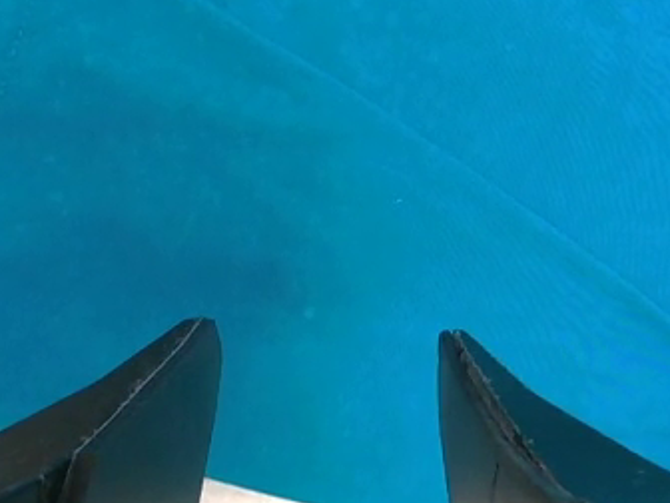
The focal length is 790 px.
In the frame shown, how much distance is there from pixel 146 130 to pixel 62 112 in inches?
0.76

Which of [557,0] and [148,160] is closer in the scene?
[148,160]

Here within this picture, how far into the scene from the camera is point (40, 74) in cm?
17.4

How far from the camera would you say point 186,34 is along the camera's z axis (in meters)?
0.18

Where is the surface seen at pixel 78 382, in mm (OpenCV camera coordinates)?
(-64, 33, 197)

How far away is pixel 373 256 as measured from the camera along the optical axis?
22.2cm

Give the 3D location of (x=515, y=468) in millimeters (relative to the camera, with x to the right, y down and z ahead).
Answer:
(19, 23, 81)

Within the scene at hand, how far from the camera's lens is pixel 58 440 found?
0.290 ft

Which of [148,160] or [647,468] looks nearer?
[647,468]

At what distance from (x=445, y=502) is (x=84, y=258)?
141mm

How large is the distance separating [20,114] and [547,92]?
14.6 cm

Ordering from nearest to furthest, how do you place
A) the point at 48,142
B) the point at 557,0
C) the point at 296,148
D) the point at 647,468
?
the point at 647,468
the point at 48,142
the point at 296,148
the point at 557,0

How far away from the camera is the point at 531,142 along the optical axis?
23.5 cm

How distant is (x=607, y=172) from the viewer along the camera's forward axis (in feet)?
0.82

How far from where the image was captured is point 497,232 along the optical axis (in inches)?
9.37

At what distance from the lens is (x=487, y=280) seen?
0.24m

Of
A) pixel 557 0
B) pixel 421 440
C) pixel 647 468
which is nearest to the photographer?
pixel 647 468

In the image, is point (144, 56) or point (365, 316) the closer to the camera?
point (144, 56)

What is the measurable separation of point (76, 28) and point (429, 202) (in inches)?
4.11

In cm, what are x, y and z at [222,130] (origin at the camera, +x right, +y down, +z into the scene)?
(-2.8, -3.0, 19.4)

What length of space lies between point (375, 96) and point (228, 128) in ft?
0.14

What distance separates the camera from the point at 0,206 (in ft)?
0.58

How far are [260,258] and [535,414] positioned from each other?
12.0 cm
